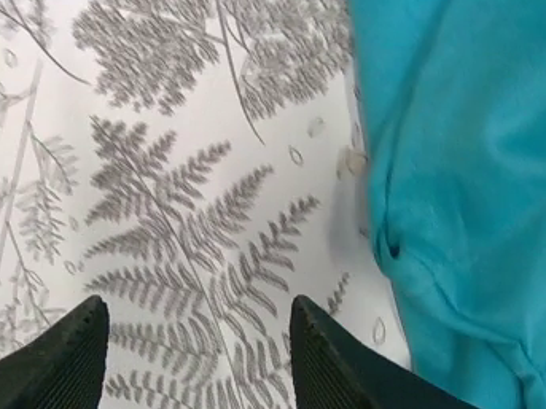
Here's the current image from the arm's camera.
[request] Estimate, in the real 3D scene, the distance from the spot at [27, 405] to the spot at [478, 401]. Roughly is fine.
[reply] 16 cm
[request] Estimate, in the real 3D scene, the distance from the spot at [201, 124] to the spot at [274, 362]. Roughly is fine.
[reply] 9 cm
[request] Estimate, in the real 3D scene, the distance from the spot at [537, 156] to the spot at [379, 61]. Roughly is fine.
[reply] 6 cm
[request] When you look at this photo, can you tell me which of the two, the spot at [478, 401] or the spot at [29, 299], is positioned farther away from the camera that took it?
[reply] the spot at [29, 299]
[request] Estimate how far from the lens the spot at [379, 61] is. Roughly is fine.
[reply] 21 cm
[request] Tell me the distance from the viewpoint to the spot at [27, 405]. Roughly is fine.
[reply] 8 cm
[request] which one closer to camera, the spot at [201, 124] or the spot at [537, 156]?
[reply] the spot at [537, 156]
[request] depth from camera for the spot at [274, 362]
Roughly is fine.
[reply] 22 cm
